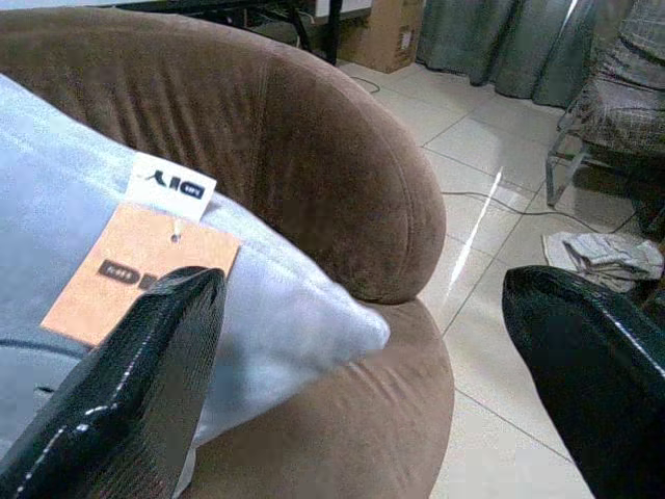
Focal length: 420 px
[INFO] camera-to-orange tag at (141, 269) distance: 17 centimeters.
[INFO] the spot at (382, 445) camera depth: 50 centimeters.
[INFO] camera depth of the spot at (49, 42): 55 centimeters.
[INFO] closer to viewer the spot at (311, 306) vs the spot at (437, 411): The spot at (311, 306).
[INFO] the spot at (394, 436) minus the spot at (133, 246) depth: 33 centimeters.
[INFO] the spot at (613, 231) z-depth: 148 centimeters.
